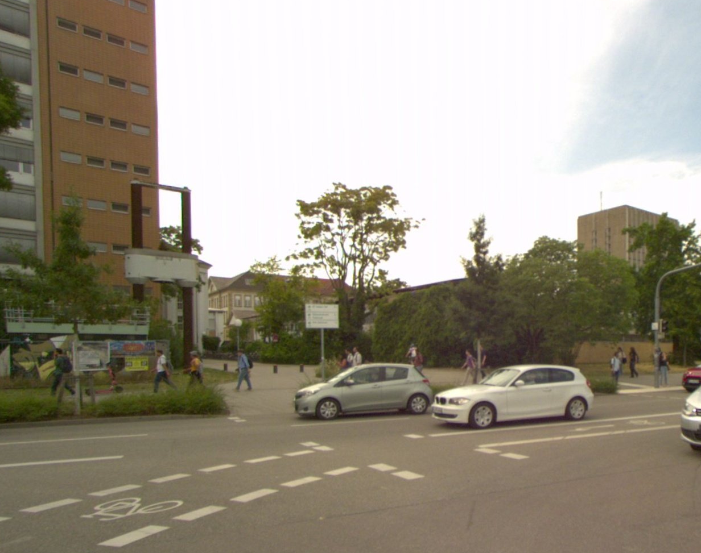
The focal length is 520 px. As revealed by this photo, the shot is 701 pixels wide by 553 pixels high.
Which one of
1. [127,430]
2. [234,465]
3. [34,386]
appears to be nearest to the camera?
[234,465]

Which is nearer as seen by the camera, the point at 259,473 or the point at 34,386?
the point at 259,473

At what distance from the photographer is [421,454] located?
28.8 ft

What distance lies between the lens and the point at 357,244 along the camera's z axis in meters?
48.1

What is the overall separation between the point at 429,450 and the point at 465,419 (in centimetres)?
225

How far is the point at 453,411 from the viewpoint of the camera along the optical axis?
1095cm

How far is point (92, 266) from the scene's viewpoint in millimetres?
17358

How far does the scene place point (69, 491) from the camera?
7780 millimetres

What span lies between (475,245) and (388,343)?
23.9m

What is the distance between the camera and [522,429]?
10.8m

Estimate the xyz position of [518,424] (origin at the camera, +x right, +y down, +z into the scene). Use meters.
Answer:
(3.82, 3.32, 10.97)

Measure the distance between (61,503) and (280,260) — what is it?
50.6 meters

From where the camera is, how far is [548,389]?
11.4 meters

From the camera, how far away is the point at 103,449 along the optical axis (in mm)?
11629

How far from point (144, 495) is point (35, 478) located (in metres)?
2.62

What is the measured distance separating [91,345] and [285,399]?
9.61 metres

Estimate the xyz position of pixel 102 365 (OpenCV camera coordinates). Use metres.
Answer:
(-9.84, 3.96, 24.99)

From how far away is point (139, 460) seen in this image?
10.1 metres

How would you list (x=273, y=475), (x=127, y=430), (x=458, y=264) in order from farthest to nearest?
(x=458, y=264)
(x=127, y=430)
(x=273, y=475)

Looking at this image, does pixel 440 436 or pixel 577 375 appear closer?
pixel 440 436

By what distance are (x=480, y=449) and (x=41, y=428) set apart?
11552mm

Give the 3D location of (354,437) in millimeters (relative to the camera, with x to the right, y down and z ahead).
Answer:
(138, 3514, 11346)

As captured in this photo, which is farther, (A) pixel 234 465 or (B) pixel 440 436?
(B) pixel 440 436
